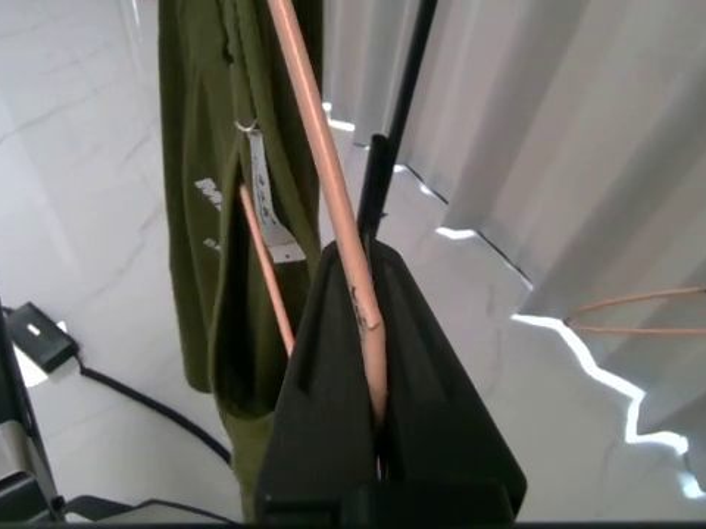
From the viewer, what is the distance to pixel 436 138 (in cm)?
159.9

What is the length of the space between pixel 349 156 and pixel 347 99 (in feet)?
0.70

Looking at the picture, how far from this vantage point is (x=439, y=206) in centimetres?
168.1

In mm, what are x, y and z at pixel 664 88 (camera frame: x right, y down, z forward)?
(626, -355, 996)

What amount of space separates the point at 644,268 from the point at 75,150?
1.82 metres

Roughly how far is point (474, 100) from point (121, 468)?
4.295ft

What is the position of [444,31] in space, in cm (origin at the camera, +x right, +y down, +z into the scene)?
(26.3, -67.2, 138.3)

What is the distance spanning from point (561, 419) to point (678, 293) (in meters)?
0.41

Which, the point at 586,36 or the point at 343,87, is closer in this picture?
the point at 586,36

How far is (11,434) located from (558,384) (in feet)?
4.12

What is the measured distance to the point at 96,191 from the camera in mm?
1536

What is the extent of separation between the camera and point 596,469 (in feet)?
3.82

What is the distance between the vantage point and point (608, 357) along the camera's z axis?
4.282 ft

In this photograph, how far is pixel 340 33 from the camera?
167.0 centimetres

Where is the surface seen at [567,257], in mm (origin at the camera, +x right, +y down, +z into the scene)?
(555, -18, 1277)

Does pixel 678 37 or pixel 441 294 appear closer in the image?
pixel 678 37

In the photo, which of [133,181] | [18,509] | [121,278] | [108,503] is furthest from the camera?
[133,181]

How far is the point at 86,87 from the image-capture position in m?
1.91

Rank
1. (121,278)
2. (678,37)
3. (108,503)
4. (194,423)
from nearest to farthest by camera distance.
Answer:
1. (108,503)
2. (678,37)
3. (194,423)
4. (121,278)

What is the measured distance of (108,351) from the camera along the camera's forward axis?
1180mm

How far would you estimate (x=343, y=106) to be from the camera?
1837 mm

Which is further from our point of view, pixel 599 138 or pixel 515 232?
pixel 515 232

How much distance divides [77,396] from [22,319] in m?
0.26
